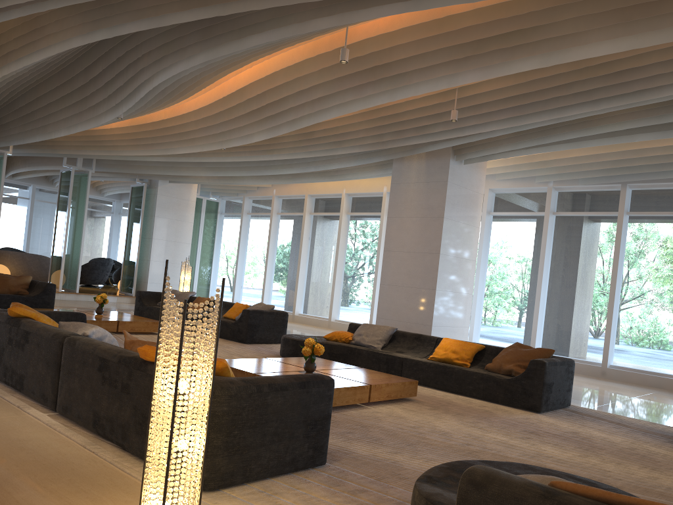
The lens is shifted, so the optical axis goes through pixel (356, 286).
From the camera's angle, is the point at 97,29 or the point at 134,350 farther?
the point at 97,29

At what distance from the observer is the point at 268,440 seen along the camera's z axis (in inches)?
129

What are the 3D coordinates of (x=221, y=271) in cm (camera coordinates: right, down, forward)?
(-432, -48, 1859)

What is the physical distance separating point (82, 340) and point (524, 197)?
32.0 ft

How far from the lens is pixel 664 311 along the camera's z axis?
1006 centimetres

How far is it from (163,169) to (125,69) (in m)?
6.99

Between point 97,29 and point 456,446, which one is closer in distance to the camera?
point 456,446

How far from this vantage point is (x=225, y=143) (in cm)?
1108

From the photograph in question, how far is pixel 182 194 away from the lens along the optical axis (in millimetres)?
16921

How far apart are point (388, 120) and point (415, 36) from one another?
116 inches

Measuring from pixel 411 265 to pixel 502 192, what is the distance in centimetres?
322

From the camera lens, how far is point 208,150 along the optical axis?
11468 mm

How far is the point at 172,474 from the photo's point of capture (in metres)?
2.33

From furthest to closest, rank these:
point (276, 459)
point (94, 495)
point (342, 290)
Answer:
point (342, 290) > point (276, 459) > point (94, 495)

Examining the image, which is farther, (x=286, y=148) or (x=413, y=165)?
(x=286, y=148)

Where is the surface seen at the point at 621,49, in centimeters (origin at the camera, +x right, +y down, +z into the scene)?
(236, -211, 519)

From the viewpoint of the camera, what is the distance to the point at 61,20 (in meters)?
6.54

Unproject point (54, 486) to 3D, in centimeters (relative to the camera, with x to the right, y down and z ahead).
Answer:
(-153, 101, 295)

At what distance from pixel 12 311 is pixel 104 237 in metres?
19.6

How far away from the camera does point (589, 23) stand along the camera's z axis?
204 inches

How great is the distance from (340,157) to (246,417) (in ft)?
29.9

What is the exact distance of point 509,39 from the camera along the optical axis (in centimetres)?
572

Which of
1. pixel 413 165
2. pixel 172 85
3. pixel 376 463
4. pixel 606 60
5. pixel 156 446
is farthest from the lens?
pixel 413 165
